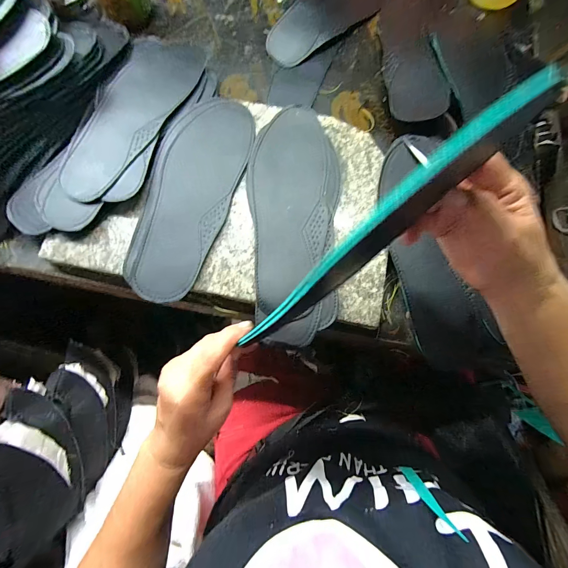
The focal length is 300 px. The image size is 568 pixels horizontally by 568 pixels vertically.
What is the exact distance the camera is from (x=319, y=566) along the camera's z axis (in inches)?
8.06

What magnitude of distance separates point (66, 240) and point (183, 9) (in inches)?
16.82

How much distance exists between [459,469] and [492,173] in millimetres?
364

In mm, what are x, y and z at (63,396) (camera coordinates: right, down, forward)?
(-332, 170, 450)

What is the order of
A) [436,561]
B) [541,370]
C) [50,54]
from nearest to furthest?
1. [436,561]
2. [541,370]
3. [50,54]

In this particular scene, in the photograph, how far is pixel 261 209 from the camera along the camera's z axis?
1.167ft

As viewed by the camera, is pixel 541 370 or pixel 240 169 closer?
pixel 541 370

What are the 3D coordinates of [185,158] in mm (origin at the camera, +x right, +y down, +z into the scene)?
(-123, -157, 374)

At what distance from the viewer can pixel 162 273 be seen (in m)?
0.344

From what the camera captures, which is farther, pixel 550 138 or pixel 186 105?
pixel 550 138

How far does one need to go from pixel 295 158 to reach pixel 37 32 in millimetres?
328

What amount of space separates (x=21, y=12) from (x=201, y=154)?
25.0 cm

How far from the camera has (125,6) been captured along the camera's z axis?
440mm

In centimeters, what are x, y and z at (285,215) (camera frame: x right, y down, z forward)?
(0.2, -8.2, 35.5)

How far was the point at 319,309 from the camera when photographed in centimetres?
33.0

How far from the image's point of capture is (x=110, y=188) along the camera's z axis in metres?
0.356

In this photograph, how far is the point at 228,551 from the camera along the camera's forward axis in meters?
0.218

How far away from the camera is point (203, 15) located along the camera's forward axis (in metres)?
0.479

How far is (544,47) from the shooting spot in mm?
1852

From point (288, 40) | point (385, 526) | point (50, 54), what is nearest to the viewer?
point (385, 526)

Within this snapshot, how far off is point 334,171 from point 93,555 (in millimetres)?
455

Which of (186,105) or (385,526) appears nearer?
(385,526)

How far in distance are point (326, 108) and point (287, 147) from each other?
0.116m
